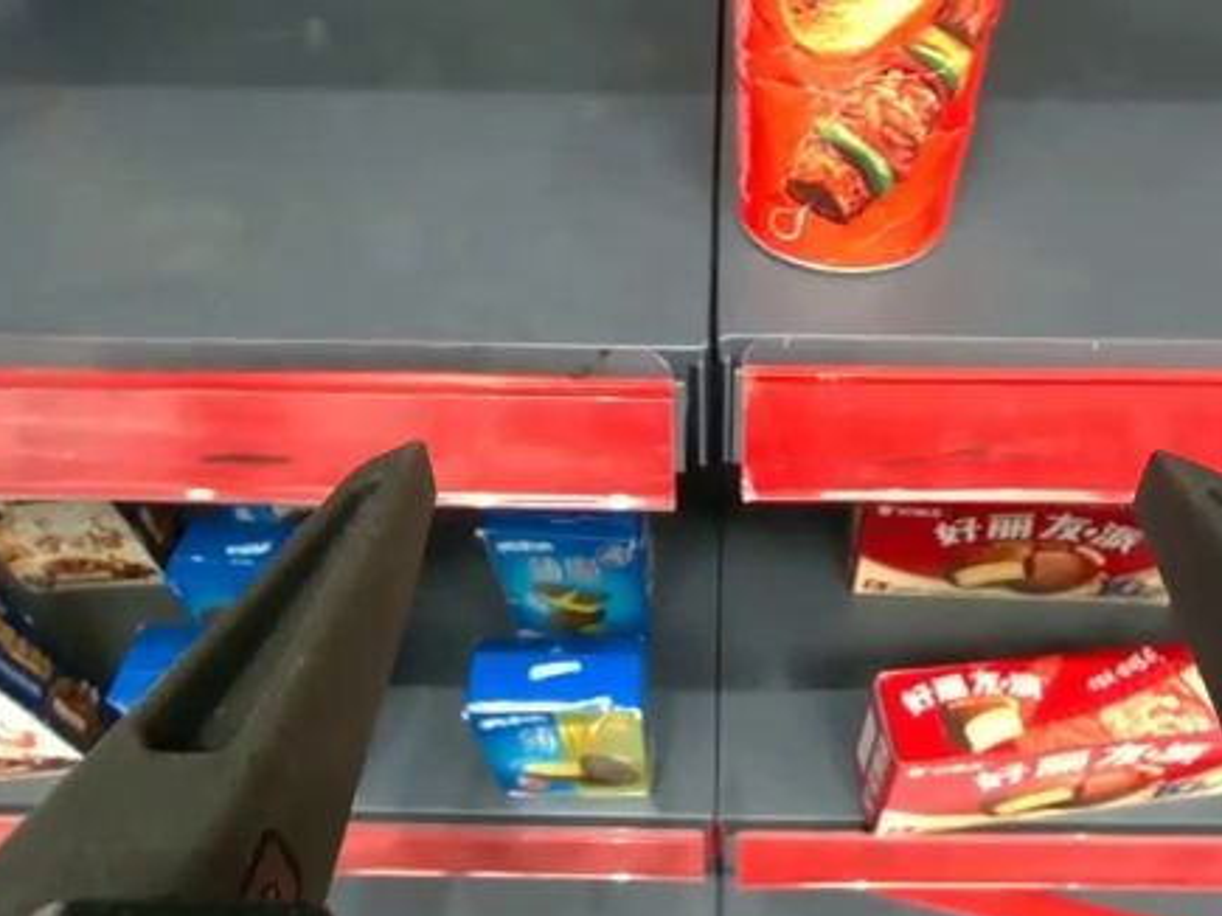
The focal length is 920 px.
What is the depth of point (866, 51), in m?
0.226
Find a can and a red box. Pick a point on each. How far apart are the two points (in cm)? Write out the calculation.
Can: at (858, 68), depth ≈ 22.9 cm
Red box: at (1063, 731), depth ≈ 50.3 cm
Offset across the image ≈ 27.9 cm
Depth offset = 50.3 − 22.9 = 27.4 cm
Total distance = √(offset across the image² + depth offset²) = √(27.9² + 27.4²) = 39.1 cm
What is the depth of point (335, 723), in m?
0.092
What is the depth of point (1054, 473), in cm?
27.0
